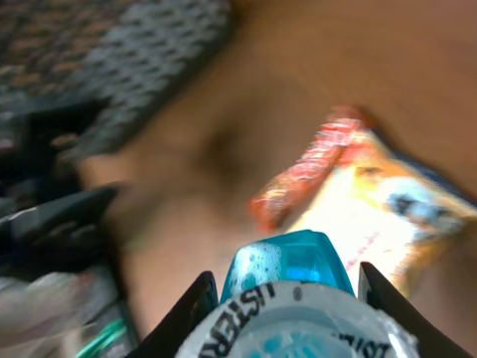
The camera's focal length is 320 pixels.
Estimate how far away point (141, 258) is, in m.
0.477
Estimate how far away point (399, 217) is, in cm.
29.7
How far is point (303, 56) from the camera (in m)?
0.443
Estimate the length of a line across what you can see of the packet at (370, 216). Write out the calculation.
Real size: about 17.2 cm
Edges: (298, 161), (430, 262)
Size in pixels = sqrt((430 - 298)^2 + (262 - 161)^2) = 166 px
